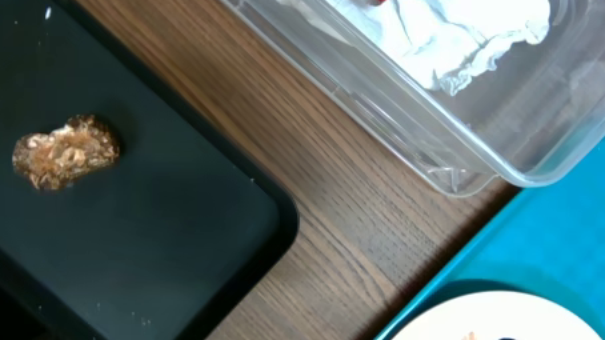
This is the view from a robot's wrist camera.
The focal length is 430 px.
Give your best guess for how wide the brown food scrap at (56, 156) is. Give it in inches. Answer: 1.3
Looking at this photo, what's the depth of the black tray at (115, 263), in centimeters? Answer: 29.6
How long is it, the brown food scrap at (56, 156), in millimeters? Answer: 65
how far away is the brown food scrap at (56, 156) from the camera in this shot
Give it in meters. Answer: 0.272
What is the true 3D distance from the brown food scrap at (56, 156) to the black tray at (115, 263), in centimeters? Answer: 8.0
